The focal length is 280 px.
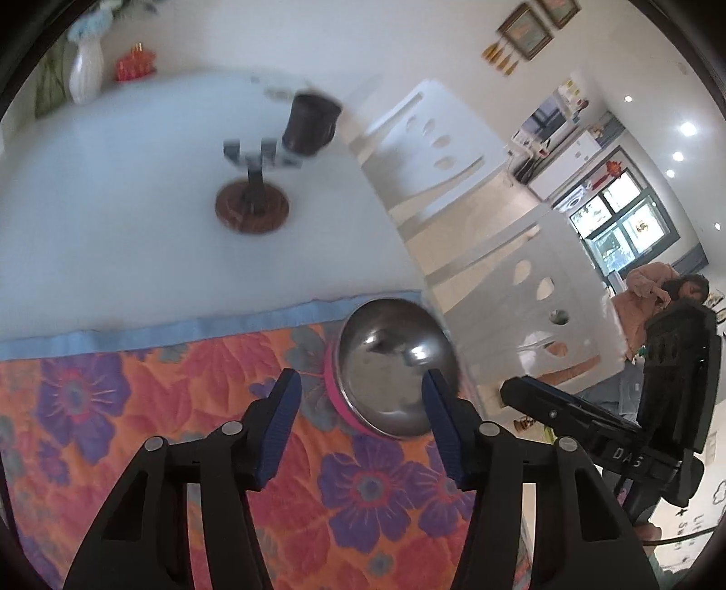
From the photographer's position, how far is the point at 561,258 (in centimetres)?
43.5

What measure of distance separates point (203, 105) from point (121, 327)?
17.26 inches

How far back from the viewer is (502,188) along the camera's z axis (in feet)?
11.592

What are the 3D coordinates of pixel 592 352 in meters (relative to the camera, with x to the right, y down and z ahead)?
(0.444, 0.095, 0.388)

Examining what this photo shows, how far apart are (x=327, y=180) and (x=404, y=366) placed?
29.7 cm

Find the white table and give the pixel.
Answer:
(114,227)

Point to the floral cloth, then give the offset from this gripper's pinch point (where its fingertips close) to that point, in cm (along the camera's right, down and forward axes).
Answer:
(136, 409), offset (-17.5, 4.9, 2.4)

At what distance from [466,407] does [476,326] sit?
1.684ft

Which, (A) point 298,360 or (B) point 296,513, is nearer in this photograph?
(B) point 296,513

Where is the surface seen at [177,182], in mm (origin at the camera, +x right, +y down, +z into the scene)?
(-230, -151, 272)

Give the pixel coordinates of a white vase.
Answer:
(86, 75)

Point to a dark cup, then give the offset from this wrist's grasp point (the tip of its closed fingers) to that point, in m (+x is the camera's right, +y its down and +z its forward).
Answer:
(311, 120), offset (-0.069, -0.294, 0.201)

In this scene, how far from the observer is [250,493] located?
167 mm

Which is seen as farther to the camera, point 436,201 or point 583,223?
point 583,223

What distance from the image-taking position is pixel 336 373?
7.29 inches

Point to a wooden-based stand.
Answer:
(252,207)

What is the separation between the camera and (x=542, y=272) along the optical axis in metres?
0.465

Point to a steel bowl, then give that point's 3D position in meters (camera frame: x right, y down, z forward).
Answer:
(390,372), at (0.027, 0.062, 0.241)

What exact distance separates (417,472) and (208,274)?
0.930 ft

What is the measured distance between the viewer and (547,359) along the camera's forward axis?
45.5 cm

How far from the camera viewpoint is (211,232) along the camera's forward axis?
266 millimetres

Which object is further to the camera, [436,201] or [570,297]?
[436,201]

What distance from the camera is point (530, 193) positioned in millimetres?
4298
